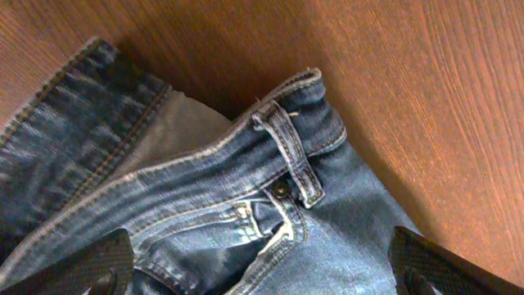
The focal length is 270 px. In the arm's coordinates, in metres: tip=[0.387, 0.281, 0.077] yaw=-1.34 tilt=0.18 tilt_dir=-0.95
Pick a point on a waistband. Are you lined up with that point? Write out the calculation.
Waistband: at (245, 134)
Where the gripper would land: (247, 185)
Gap right in the image ≈ -0.001 m
Gap up in the image ≈ 0.027 m
Image right, in the arm's axes = (cos(yaw), sin(yaw)) = (cos(-1.34), sin(-1.34)) = (0.229, -0.973)
Image up, in the arm's axes = (-sin(yaw), cos(yaw)) = (0.973, 0.229)
Move = gap right × image right + gap up × image up = -0.001 × (0.229, -0.973) + 0.027 × (0.973, 0.229) = (0.026, 0.007) m
Target = tip + move = (0.387, 0.281) + (0.026, 0.007) = (0.413, 0.288) m
Length of the move = √(0.026² + 0.007²) = 0.027 m
Lined up (within 0.02 m)? 0.027 ≥ 0.02, so no
